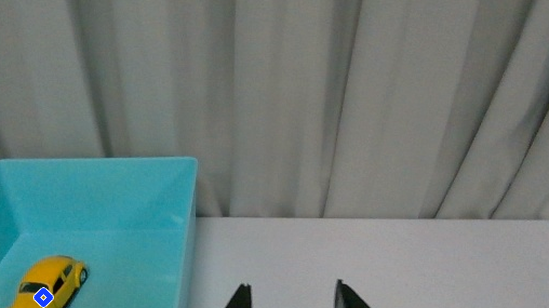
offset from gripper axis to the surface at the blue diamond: Left by 20.1 centimetres / down by 21.7 centimetres
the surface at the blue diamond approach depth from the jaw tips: 22.7 centimetres
